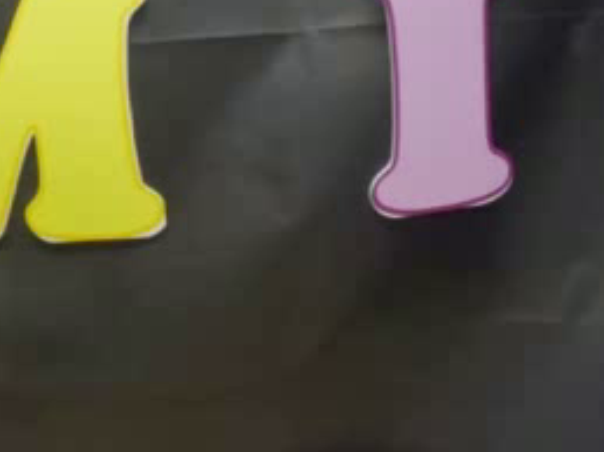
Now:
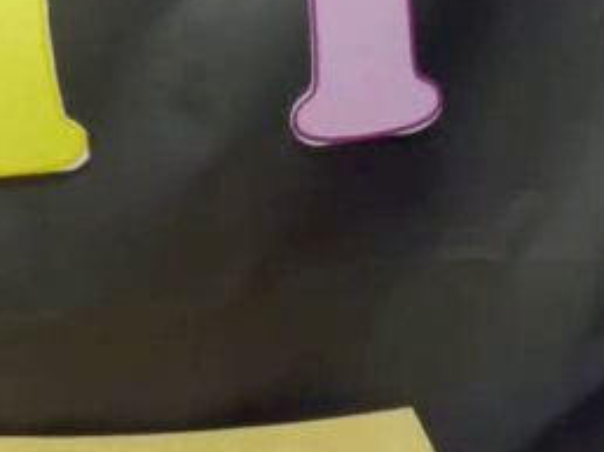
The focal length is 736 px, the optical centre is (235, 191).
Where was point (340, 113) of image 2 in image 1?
[418, 187]
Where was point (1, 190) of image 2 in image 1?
[71, 254]
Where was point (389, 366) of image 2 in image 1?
[447, 425]
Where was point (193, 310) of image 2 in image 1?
[259, 374]
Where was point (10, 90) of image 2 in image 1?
[85, 154]
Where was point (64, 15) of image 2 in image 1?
[142, 80]
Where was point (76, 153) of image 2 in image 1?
[152, 221]
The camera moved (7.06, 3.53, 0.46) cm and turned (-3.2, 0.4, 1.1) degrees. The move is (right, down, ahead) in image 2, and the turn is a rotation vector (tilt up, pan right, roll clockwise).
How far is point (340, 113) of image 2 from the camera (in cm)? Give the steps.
Same point in image 1: (418, 187)
Lens distortion: too large to triangulate
Depth by eye ≈ 72.2 cm
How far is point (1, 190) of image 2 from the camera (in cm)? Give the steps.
Same point in image 1: (71, 254)
Lens distortion: too large to triangulate
Depth by eye ≈ 75.1 cm
